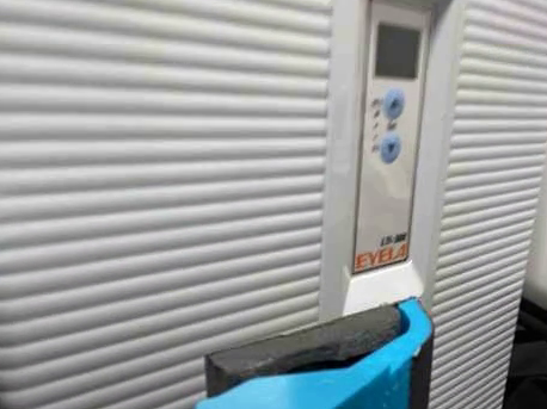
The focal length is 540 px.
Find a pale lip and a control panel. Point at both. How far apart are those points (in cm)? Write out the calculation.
Pale lip: at (383, 287), depth ≈ 25.9 cm
Control panel: at (391, 146), depth ≈ 24.0 cm
Offset across the image ≈ 6.5 cm
Depth offset = 25.9 − 24.0 = 1.9 cm
Distance = √(offset across the image² + depth offset²) = √(6.5² + 1.9²) = 6.8 cm
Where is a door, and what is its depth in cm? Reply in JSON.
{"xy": [167, 193], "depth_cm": 17.6}
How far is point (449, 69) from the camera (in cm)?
24.9
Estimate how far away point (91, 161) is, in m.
0.159
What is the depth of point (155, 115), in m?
0.168
